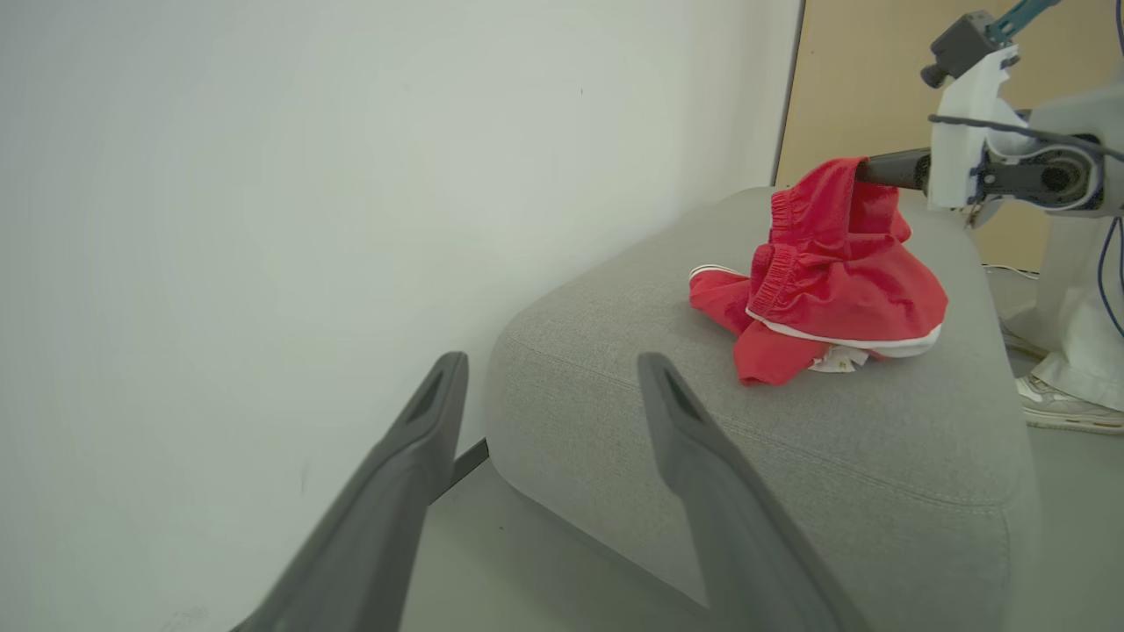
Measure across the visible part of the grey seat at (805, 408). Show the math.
True size ≈ 52.1 cm
Edges: (487, 391), (1022, 420)
Size in pixels = √((1022 − 487)² + (420 − 391)²) = 536 px
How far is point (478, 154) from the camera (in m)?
0.57
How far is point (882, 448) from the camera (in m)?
0.32
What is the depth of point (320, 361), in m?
0.48
